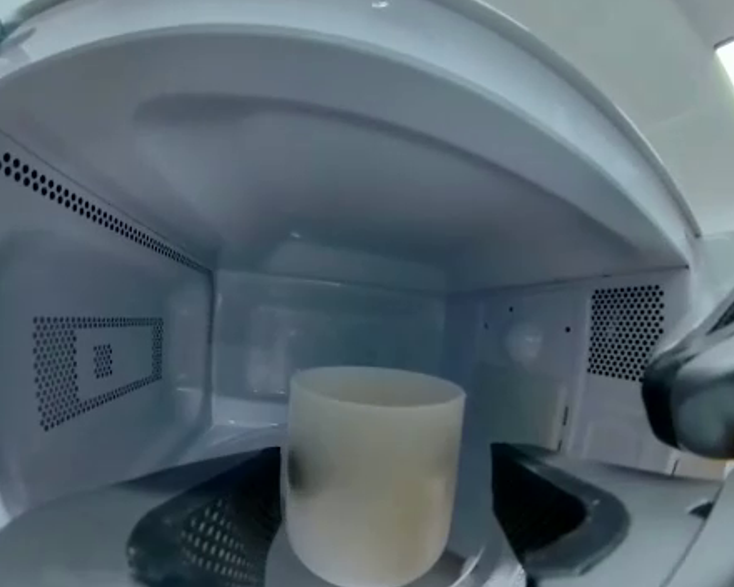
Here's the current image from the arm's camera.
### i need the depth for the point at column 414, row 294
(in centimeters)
30.5 cm

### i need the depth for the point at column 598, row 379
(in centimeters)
11.7 cm

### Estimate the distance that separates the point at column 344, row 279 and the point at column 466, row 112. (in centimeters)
23.4 cm

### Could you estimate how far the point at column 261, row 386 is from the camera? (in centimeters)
27.3 cm

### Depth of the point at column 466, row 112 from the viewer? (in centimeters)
4.7 cm

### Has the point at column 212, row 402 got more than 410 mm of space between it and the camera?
no

